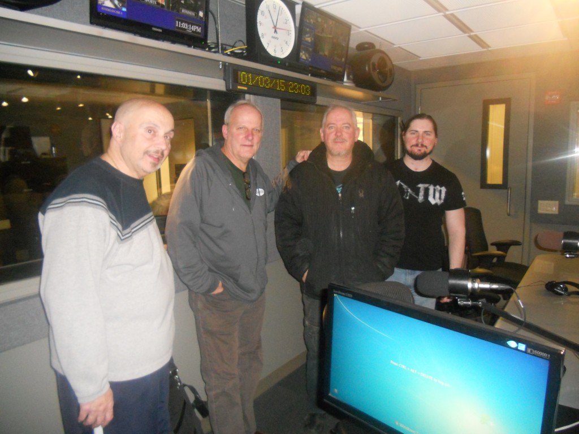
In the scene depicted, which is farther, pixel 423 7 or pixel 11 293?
pixel 423 7

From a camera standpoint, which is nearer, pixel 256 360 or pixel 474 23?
pixel 256 360

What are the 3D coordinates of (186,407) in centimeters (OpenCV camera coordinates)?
(-42, 77, 156)

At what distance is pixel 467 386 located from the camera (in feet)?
2.55

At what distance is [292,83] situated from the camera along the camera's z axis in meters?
2.35

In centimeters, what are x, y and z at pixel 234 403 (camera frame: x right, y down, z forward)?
(-27, 92, 191)

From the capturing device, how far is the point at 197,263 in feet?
5.63

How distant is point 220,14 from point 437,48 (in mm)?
2343

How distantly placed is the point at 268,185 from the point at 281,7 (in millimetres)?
1096

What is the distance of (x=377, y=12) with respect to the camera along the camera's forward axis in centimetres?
266

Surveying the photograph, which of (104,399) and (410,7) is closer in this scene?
(104,399)

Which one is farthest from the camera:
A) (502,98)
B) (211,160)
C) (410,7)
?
(502,98)

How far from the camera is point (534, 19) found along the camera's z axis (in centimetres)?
290

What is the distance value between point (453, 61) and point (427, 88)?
1.55ft

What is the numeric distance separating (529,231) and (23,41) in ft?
15.1

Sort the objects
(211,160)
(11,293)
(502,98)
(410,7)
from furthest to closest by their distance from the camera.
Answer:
(502,98) > (410,7) > (211,160) > (11,293)

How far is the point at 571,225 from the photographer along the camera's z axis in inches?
157

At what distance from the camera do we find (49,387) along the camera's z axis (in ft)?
5.23

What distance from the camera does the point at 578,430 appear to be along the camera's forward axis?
101 centimetres

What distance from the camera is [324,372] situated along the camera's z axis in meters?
1.03

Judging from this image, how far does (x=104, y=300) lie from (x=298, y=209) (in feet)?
3.77

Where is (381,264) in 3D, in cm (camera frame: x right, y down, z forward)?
(51, 26, 212)

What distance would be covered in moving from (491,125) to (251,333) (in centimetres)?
375
